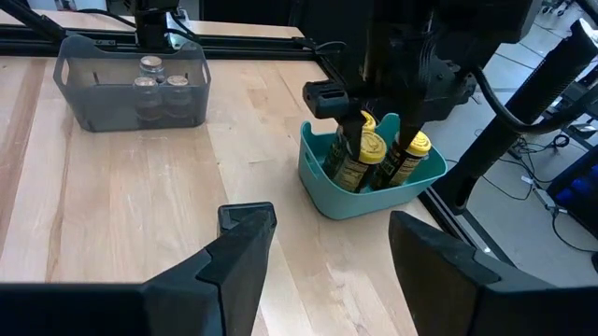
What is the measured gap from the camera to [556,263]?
1.641m

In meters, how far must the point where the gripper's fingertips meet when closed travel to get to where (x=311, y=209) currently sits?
0.326

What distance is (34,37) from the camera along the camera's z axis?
536mm

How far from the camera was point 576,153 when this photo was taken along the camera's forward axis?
2542mm

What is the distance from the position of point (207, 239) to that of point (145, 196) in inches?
4.03

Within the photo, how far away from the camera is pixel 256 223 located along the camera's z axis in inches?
3.61

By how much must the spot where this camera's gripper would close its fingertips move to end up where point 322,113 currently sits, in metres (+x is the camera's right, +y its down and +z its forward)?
(0.012, -0.074, 0.188)

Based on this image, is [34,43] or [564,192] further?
[564,192]

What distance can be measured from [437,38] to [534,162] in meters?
2.666

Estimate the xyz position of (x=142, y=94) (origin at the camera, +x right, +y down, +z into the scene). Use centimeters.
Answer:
(-22.5, -10.7, 42.9)

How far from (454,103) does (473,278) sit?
0.256 metres

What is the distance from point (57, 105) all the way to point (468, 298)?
579 mm

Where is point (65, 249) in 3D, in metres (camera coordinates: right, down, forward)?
(-0.250, 0.085, 0.320)

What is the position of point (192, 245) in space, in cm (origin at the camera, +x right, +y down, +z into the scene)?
(-12.8, 9.0, 35.6)

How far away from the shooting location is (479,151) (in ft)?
4.888

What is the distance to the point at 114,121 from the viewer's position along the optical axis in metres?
0.436

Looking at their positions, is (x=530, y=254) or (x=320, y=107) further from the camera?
(x=530, y=254)

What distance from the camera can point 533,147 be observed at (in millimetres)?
2482

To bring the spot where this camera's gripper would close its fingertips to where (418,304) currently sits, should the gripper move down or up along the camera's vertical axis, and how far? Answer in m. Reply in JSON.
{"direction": "down", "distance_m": 0.019}

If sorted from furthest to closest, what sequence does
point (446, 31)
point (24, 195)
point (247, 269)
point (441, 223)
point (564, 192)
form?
1. point (564, 192)
2. point (441, 223)
3. point (24, 195)
4. point (446, 31)
5. point (247, 269)

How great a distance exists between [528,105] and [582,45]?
0.263m

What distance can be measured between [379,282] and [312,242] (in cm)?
9.7

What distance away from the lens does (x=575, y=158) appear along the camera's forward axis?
2493 mm

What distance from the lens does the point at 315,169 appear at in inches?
15.71

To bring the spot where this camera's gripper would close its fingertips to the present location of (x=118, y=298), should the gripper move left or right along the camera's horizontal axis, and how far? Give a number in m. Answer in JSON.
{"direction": "left", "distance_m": 0.032}

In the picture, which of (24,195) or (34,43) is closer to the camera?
(24,195)

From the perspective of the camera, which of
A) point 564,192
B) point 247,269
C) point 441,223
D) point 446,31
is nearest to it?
point 247,269
